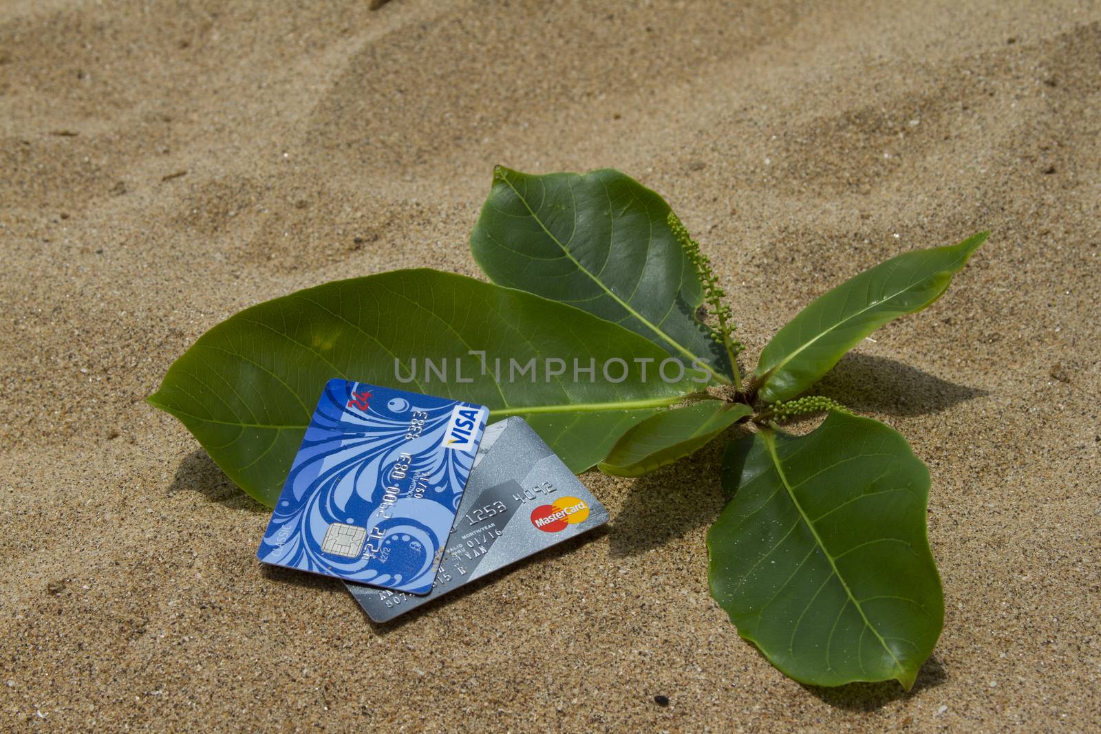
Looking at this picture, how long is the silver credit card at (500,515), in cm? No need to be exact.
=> Roughly 8 cm at its longest.
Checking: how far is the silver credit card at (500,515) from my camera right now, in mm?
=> 468 mm.
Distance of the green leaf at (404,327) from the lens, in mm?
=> That's 488 mm.
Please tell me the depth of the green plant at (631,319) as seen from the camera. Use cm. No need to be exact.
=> I'd say 50 cm.
